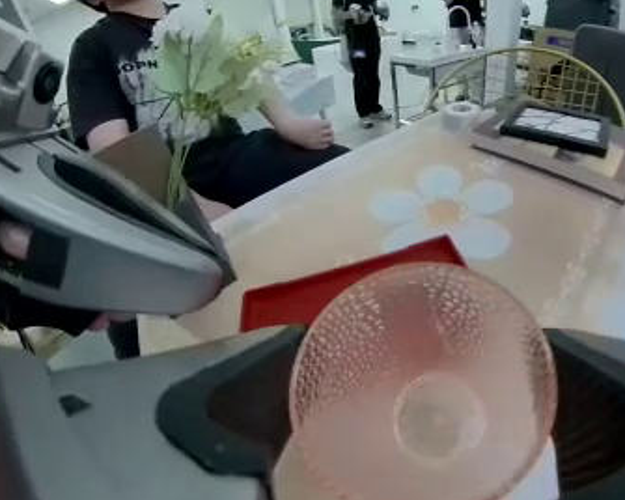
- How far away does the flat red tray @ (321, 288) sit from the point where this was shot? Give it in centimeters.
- 26.9 cm
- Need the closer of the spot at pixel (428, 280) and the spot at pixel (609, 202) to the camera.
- the spot at pixel (428, 280)
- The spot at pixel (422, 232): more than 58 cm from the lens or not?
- no
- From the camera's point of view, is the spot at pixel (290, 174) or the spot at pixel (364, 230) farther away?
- the spot at pixel (290, 174)
